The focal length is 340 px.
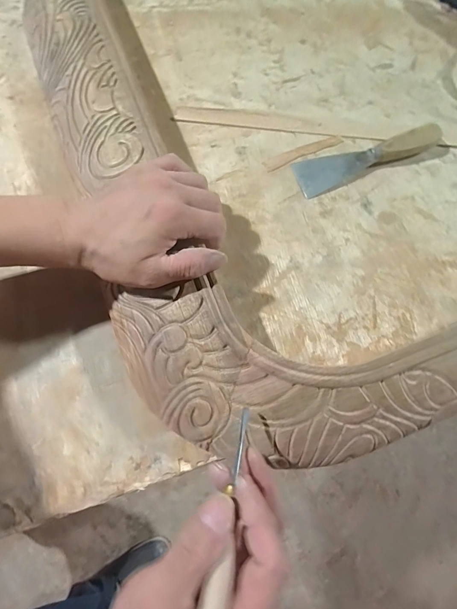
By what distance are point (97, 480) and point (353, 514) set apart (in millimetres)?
1031

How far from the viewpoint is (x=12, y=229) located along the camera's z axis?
0.25m

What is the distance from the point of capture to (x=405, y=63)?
17.18 inches

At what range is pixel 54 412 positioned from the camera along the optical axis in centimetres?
29.0

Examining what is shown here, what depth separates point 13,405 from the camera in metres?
0.29

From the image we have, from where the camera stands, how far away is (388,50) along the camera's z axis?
1.450 feet

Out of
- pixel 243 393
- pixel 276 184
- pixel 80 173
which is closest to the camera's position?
pixel 243 393

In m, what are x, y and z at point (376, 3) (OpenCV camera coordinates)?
(0.203, -0.414, 0.470)

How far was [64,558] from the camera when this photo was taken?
955 millimetres

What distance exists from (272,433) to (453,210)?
309 millimetres

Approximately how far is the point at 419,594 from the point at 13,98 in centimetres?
150.8

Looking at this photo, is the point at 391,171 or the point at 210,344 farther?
the point at 391,171

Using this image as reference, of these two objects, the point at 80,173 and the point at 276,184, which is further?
the point at 276,184

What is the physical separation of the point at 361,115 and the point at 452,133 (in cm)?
10.8

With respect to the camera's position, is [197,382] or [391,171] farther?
[391,171]

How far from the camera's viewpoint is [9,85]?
400 mm

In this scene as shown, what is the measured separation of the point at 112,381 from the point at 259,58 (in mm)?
419

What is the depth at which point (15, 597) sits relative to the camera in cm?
90.2

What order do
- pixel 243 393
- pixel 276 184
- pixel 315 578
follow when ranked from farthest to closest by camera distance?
pixel 315 578 → pixel 276 184 → pixel 243 393

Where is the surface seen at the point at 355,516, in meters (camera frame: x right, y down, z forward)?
(0.385, 0.642, 1.035)

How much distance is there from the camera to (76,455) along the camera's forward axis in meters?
0.28

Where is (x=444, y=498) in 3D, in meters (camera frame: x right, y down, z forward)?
(0.679, 0.609, 1.072)

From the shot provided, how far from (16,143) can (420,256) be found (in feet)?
1.47
